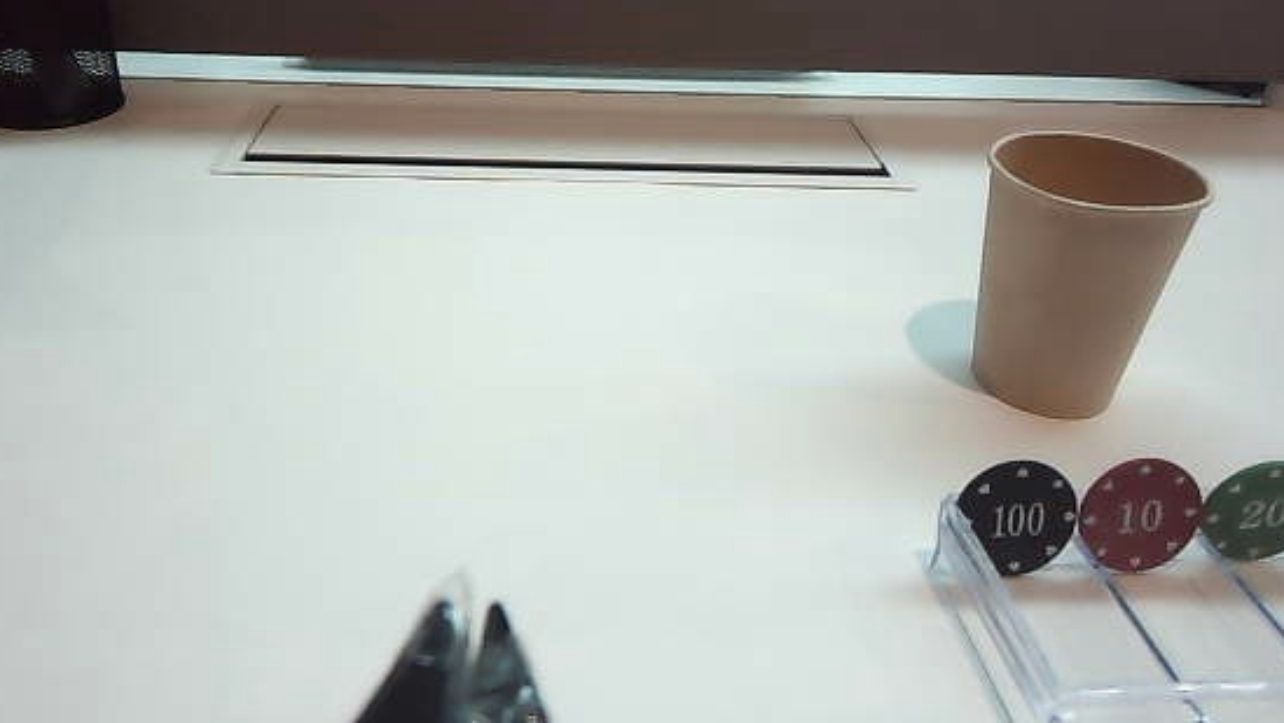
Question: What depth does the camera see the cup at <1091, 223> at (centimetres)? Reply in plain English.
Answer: Relative to the camera, the cup at <1091, 223> sits at a depth of 36.2 centimetres.

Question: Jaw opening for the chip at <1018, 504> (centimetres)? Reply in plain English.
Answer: The width of the chip at <1018, 504> is 3.1 centimetres.

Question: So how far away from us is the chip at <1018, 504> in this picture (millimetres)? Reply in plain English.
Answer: Measured from the camera, the chip at <1018, 504> is 319 millimetres away.

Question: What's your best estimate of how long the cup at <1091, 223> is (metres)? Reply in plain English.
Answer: The longest visible dimension of the cup at <1091, 223> is 0.109 metres.

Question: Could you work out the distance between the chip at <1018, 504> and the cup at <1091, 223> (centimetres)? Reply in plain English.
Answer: The Euclidean distance from the chip at <1018, 504> to the cup at <1091, 223> measures 10.4 centimetres.

